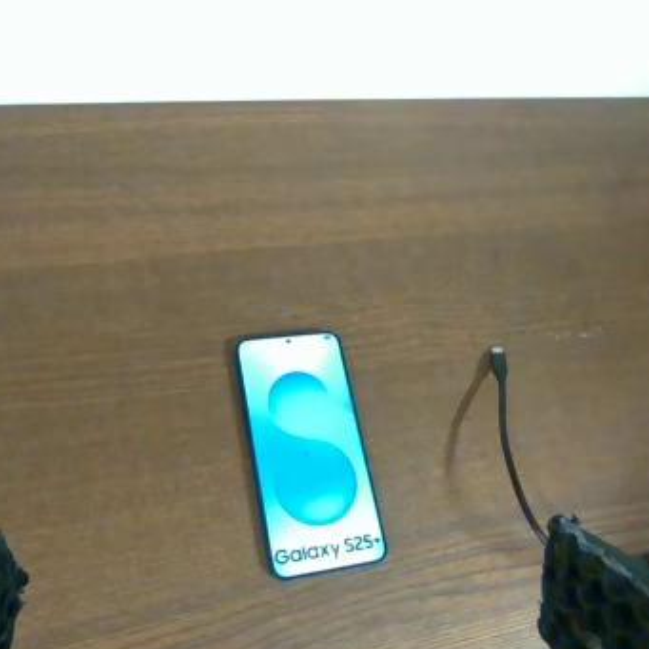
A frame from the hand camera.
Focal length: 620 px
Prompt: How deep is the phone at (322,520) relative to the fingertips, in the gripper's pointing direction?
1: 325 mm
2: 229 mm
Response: 2: 229 mm

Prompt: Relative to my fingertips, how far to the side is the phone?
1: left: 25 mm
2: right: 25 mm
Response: 2: right: 25 mm

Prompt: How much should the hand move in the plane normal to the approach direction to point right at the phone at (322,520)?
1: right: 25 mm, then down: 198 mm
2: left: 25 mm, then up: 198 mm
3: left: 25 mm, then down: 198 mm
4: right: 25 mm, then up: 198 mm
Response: 1: right: 25 mm, then down: 198 mm

